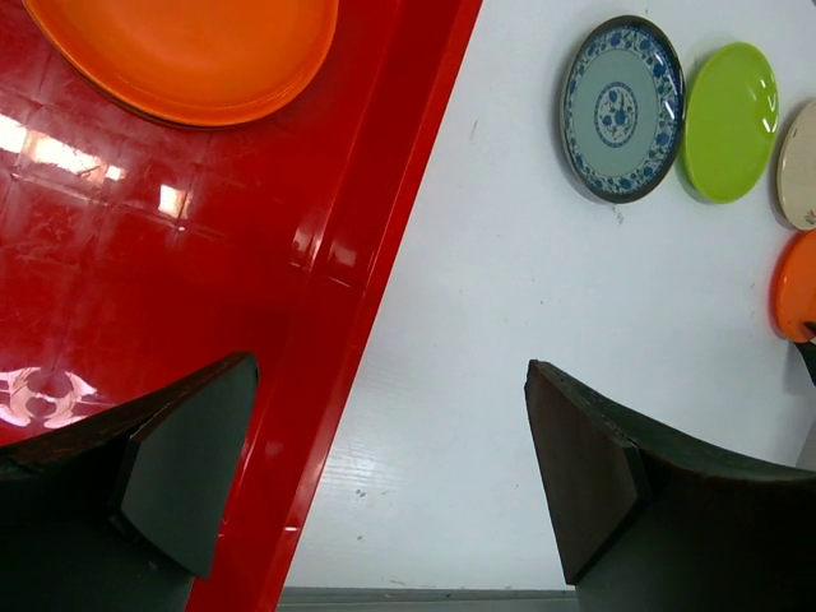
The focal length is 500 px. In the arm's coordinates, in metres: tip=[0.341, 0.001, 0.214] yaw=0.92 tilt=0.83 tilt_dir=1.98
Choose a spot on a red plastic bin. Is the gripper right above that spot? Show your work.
Red plastic bin: pixel (162, 249)
Where the gripper would land: (254, 285)
Gap right in the image ≈ -0.052 m
Gap up in the image ≈ 0.025 m
Image right, in the arm's axes = (cos(yaw), sin(yaw)) = (cos(0.92), sin(0.92)) = (0.606, 0.796)
Image up, in the arm's axes = (-sin(yaw), cos(yaw)) = (-0.796, 0.606)
Move = gap right * image right + gap up * image up = -0.052 * (0.606, 0.796) + 0.025 * (-0.796, 0.606) = (-0.051, -0.026) m
New position = tip + move = (0.341, 0.001) + (-0.051, -0.026) = (0.290, -0.025) m
Distance to move = sqrt((-0.051)^2 + (-0.026)^2) = 0.057 m
Lined up (within 0.02 m)? 0.057 >= 0.02, so no
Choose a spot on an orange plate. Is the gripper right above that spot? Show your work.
Orange plate: pixel (194, 63)
Where the gripper would land: (254, 285)
Gap right in the image ≈ -0.032 m
Gap up in the image ≈ 0.119 m
Image right, in the arm's axes = (cos(yaw), sin(yaw)) = (cos(0.92), sin(0.92)) = (0.606, 0.796)
Image up, in the arm's axes = (-sin(yaw), cos(yaw)) = (-0.796, 0.606)
Move = gap right * image right + gap up * image up = -0.032 * (0.606, 0.796) + 0.119 * (-0.796, 0.606) = (-0.114, 0.047) m
New position = tip + move = (0.341, 0.001) + (-0.114, 0.047) = (0.227, 0.048) m
Distance to move = sqrt((-0.114)^2 + 0.047^2) = 0.123 m
Lined up (within 0.02 m)? 0.123 >= 0.02, so no
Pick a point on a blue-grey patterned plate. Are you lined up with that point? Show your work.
Blue-grey patterned plate: pixel (625, 88)
Where the gripper would land: (254, 285)
Gap right in the image ≈ 0.319 m
Gap up in the image ≈ 0.157 m
Image right, in the arm's axes = (cos(yaw), sin(yaw)) = (cos(0.92), sin(0.92)) = (0.606, 0.796)
Image up, in the arm's axes = (-sin(yaw), cos(yaw)) = (-0.796, 0.606)
Move = gap right * image right + gap up * image up = 0.319 * (0.606, 0.796) + 0.157 * (-0.796, 0.606) = (0.068, 0.349) m
New position = tip + move = (0.341, 0.001) + (0.068, 0.349) = (0.409, 0.350) m
Distance to move = sqrt(0.068^2 + 0.349^2) = 0.356 m
Lined up (within 0.02 m)? 0.356 >= 0.02, so no
